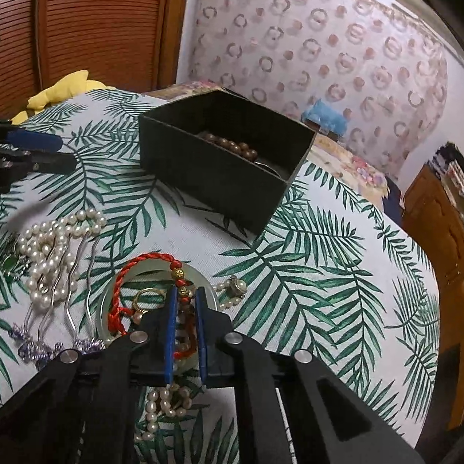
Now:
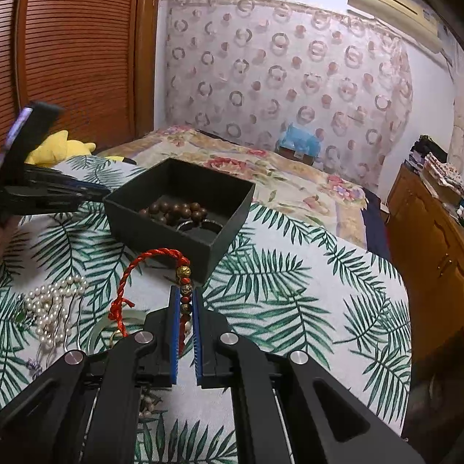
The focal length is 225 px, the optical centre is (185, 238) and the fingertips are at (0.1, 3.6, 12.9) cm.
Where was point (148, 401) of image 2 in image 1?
[184, 394]
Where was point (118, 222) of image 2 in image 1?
[154, 146]
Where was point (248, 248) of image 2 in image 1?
[302, 203]
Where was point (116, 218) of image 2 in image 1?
[151, 142]
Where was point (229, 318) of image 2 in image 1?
[289, 283]
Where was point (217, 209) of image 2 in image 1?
[267, 155]
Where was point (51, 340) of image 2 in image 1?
[48, 297]
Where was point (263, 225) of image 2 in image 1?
[315, 182]
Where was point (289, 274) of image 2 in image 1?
[345, 241]
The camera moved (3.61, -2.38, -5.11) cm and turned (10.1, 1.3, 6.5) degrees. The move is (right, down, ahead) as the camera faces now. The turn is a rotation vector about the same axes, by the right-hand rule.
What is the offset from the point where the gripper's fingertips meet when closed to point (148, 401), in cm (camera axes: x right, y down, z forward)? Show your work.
Same point in image 1: (184, 394)
Lens distortion: too large to triangulate
Estimated depth ~ 13.6 cm
Right of the camera ~ -2.8 cm
Down from the camera ~ 12.3 cm
Offset = (right, down, depth) - fingertips = (-2.8, 12.3, 13.6) - (0.1, 3.6, 12.9) = (-2.9, 8.7, 0.7) cm
Between the fingers? no
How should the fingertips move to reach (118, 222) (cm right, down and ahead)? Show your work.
Same point in image 1: (154, 146)
Lens distortion: too large to triangulate
Estimated depth ~ 23.2 cm
Right of the camera ~ -7.2 cm
Down from the camera ~ -1.8 cm
Offset = (right, down, depth) - fingertips = (-7.2, -1.8, 23.2) - (0.1, 3.6, 12.9) = (-7.3, -5.4, 10.3) cm
Between the fingers? no
